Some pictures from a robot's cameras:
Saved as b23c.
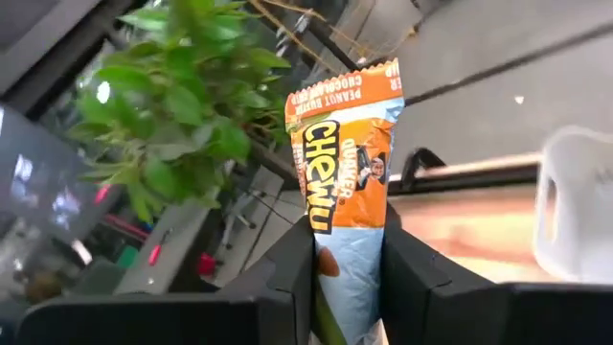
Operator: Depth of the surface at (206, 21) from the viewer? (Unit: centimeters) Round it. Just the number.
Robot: 26
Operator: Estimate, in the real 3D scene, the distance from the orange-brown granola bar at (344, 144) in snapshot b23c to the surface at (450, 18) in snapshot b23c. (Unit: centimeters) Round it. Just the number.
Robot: 274
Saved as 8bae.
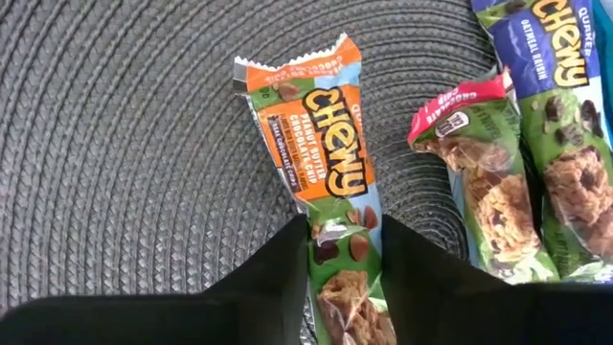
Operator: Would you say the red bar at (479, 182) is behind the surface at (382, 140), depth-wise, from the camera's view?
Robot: no
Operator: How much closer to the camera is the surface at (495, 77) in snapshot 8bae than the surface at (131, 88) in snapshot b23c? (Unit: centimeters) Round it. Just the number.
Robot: 15
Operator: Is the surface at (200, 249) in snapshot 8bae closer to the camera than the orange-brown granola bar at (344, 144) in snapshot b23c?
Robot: no
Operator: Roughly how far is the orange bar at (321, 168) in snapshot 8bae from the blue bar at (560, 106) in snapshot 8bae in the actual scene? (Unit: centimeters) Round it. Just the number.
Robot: 9
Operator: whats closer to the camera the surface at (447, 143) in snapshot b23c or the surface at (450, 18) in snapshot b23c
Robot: surface at (447, 143) in snapshot b23c
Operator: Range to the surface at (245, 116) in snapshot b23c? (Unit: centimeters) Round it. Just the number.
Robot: 30
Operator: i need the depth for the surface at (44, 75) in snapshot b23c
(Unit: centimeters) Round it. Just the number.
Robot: 264
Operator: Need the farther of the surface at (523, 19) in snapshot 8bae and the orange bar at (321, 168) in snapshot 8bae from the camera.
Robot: surface at (523, 19) in snapshot 8bae
